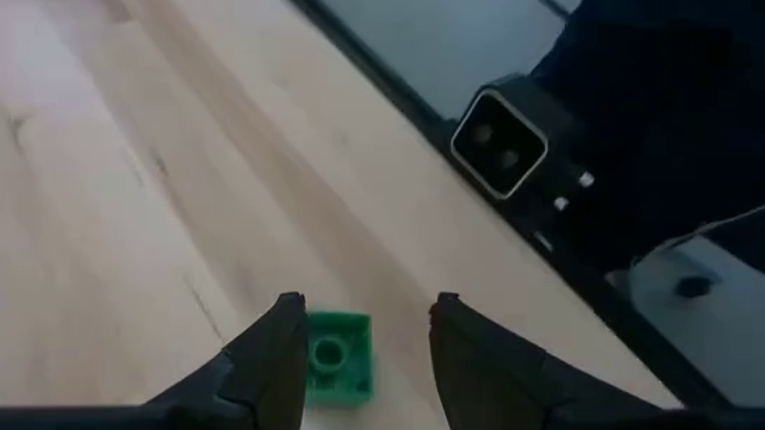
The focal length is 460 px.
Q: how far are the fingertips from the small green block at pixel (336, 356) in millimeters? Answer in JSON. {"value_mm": 68}
